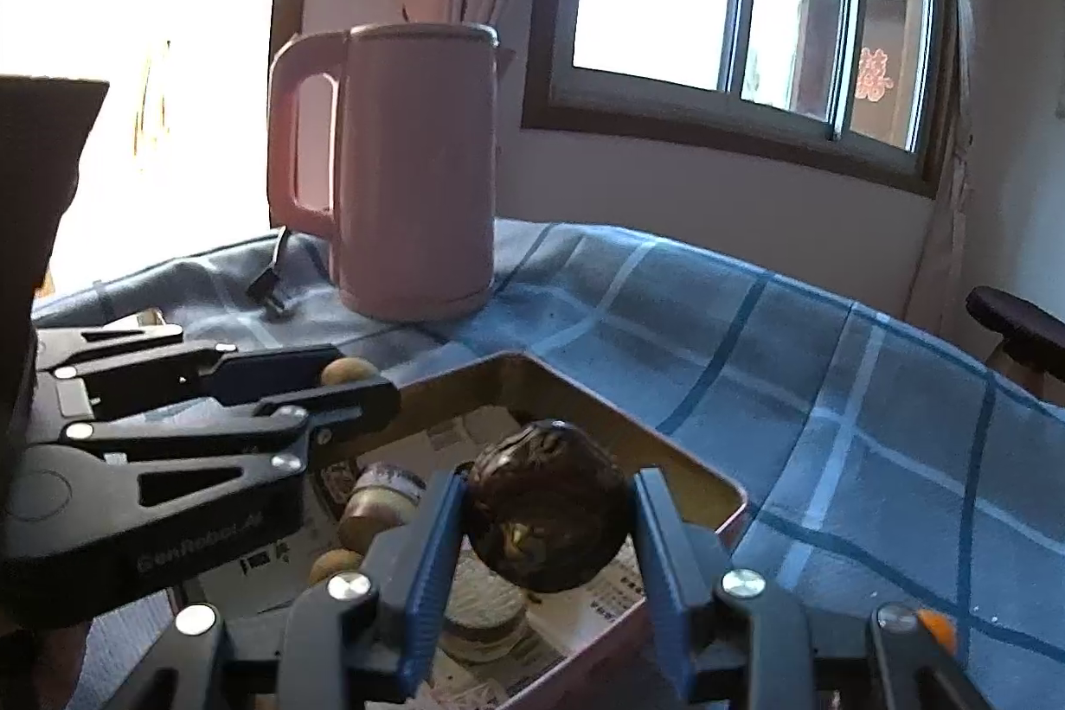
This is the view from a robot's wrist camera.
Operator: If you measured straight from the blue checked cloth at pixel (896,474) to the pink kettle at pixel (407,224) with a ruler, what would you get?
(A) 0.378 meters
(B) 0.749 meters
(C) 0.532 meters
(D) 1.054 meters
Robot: (A) 0.378 meters
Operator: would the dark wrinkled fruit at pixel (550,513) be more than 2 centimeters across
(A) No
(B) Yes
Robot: (B) Yes
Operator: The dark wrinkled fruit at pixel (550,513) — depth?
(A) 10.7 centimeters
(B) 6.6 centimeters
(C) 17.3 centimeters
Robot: (A) 10.7 centimeters
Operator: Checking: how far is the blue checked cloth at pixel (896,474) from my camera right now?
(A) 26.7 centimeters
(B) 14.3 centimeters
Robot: (A) 26.7 centimeters
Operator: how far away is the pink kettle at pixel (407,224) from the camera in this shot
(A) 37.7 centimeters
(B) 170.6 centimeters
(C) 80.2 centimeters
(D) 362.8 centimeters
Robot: (A) 37.7 centimeters
